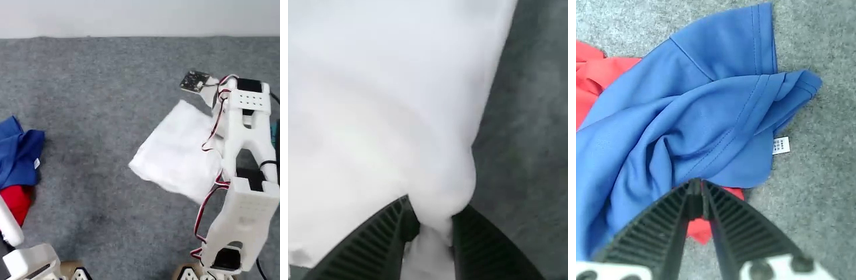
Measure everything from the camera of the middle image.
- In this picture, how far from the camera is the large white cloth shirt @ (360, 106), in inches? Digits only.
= 5.2
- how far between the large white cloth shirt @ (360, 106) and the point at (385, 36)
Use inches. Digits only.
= 1.2
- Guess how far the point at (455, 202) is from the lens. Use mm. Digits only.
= 114
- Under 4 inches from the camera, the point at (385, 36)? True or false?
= False.
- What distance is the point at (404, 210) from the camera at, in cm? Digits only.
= 11.5
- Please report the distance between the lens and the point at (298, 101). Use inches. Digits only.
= 5.2
